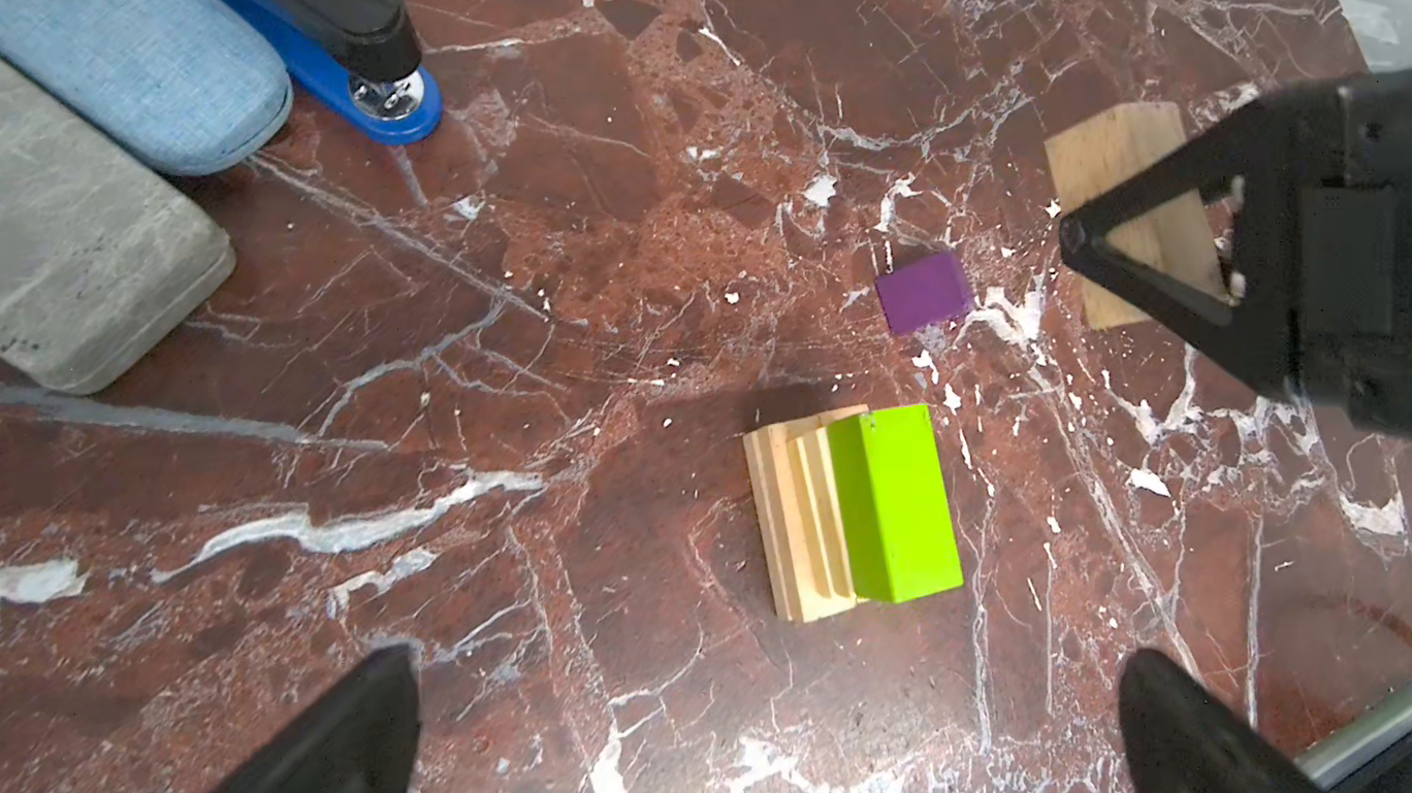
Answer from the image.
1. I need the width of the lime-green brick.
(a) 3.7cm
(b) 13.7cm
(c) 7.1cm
a
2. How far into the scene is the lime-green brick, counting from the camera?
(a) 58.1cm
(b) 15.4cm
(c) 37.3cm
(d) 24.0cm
d
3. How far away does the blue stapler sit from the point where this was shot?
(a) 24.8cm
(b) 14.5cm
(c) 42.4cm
a
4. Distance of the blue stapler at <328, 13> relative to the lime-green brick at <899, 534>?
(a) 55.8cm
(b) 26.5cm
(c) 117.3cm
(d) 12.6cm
b
